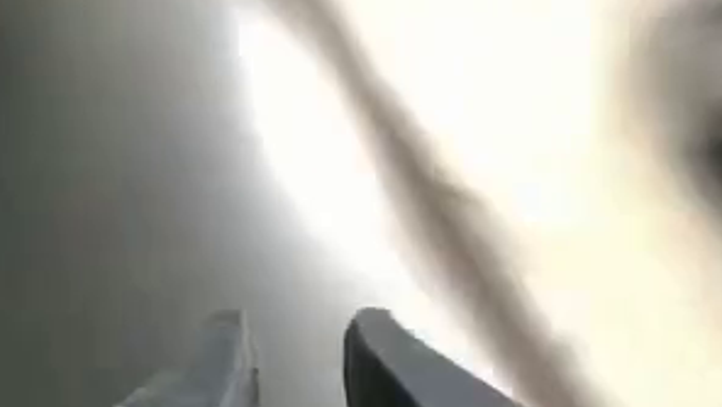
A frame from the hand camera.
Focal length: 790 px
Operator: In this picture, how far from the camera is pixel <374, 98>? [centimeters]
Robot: Depth: 48.9 cm.
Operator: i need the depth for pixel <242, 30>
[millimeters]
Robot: Roughly 454 mm from the viewpoint.
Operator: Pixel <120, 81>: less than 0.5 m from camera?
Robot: yes
